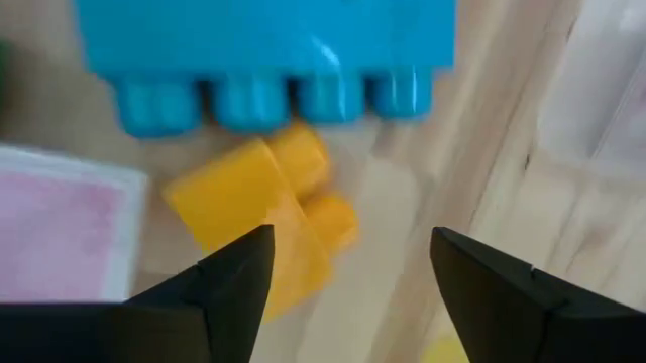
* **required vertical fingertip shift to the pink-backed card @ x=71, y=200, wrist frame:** up by 1 cm
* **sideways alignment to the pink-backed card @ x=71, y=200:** left by 10 cm
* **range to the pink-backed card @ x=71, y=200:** 11 cm
